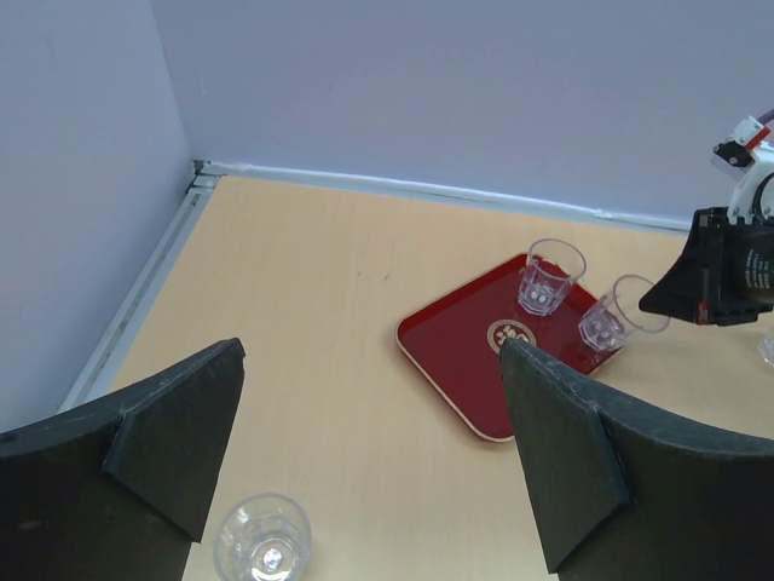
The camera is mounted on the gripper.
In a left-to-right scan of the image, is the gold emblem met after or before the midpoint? After
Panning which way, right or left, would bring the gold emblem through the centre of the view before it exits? Right
